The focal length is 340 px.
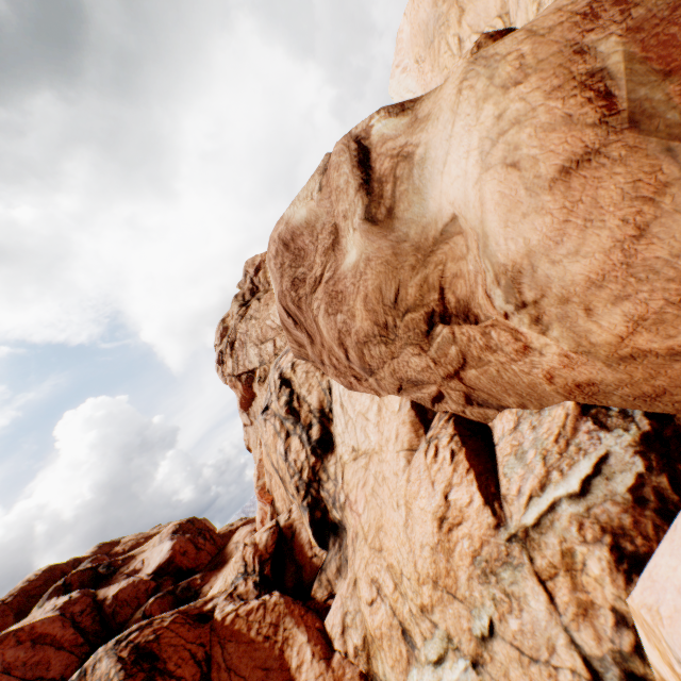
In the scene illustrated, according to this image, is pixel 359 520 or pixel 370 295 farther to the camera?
pixel 359 520

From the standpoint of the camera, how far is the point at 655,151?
4180 mm

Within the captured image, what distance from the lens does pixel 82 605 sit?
3956cm

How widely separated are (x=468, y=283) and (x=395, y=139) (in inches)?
160

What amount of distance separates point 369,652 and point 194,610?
21.9 ft

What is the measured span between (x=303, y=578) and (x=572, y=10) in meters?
16.4

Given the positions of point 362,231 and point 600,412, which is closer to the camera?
point 600,412

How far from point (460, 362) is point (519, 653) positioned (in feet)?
17.1

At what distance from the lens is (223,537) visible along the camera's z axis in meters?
58.4

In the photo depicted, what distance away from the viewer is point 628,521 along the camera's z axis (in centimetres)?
526

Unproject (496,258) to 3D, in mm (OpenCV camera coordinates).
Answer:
(2801, -1482, 6117)

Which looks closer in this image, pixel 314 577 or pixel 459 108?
pixel 459 108

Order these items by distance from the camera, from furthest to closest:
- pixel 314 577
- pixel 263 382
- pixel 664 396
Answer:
pixel 263 382
pixel 314 577
pixel 664 396

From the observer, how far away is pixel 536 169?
514cm

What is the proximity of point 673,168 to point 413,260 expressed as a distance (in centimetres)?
463

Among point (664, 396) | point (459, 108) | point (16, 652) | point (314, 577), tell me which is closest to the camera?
point (664, 396)

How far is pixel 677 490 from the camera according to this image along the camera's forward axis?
17.1 feet

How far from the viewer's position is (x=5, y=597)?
44312 mm

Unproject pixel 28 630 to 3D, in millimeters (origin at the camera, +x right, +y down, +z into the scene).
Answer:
(-31442, 29193, 34281)

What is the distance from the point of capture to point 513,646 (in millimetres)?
5879

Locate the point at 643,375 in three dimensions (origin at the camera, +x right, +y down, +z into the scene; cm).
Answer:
(483, 55, 544)

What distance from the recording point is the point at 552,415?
6.71 m

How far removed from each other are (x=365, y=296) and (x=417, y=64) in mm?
12886
